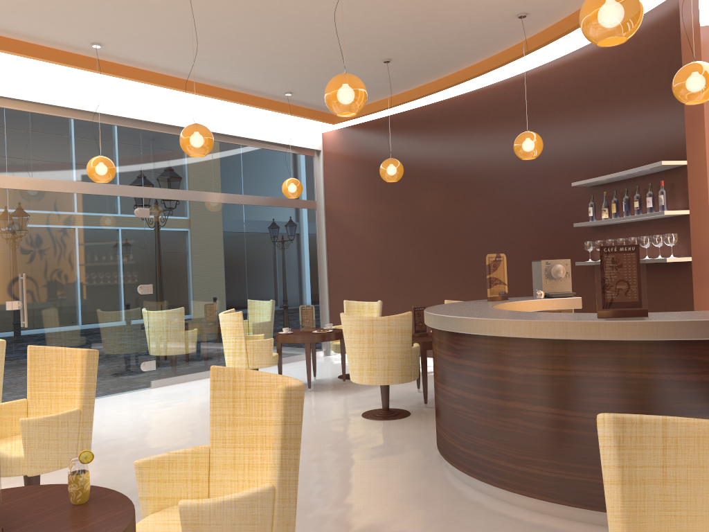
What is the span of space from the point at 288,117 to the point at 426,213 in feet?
8.83

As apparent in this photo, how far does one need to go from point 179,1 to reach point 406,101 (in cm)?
400

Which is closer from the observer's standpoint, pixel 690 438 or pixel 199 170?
pixel 690 438

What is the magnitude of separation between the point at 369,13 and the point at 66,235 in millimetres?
4319

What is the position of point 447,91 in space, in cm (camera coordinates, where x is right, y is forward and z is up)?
(130, 858, 244)

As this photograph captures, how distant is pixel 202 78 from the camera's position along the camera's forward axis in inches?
314

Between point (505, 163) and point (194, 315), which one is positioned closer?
point (505, 163)

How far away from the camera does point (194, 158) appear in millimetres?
8656

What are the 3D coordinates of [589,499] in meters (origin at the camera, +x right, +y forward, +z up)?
(1.25, 3.27, -1.24)

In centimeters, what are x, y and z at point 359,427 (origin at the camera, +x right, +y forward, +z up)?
(4, 555, -146)

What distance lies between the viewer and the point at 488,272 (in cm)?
537

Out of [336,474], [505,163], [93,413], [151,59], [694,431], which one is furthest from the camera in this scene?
[505,163]

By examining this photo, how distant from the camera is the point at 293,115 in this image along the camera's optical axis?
944 centimetres

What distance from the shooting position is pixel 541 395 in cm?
342

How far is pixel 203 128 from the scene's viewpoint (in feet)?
17.6

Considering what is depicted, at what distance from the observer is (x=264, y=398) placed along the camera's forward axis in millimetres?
2633

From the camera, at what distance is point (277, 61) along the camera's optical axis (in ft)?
24.5

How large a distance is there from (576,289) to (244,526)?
19.0ft

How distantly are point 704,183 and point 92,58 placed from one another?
6565 millimetres

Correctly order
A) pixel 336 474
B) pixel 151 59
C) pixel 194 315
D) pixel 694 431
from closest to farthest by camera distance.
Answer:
pixel 694 431
pixel 336 474
pixel 151 59
pixel 194 315

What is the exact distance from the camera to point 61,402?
4.02 m

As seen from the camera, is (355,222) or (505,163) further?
(355,222)

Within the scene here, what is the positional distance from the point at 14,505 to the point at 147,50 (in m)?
5.95
